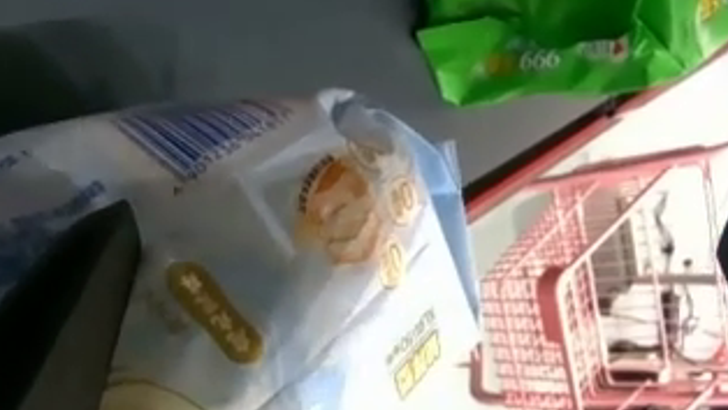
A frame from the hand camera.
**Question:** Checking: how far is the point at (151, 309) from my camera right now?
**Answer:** 4.5 in

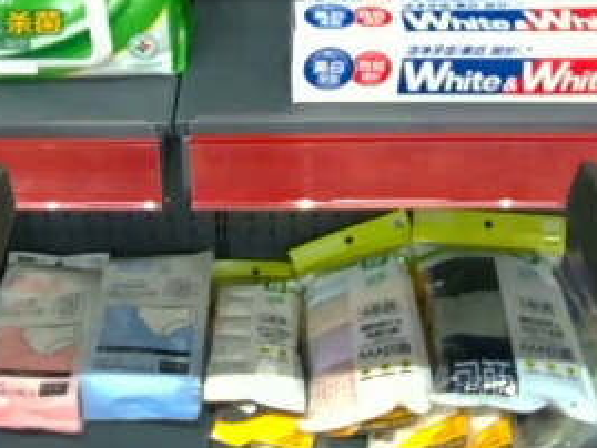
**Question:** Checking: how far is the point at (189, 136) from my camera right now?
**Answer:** 14.6 in

